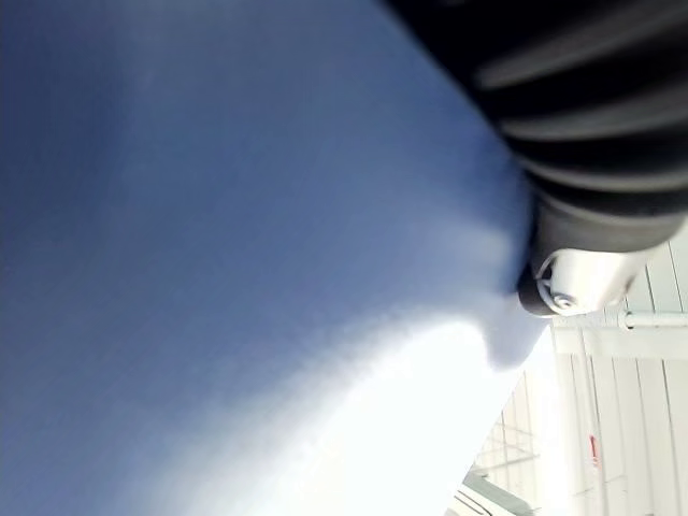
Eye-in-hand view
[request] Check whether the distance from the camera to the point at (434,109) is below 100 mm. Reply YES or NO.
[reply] YES
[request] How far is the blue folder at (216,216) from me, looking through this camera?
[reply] 5.1 cm
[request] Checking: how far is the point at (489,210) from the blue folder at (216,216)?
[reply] 7.0 cm
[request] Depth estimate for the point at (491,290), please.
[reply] 10.1 cm
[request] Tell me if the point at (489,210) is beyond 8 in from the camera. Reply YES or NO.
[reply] NO
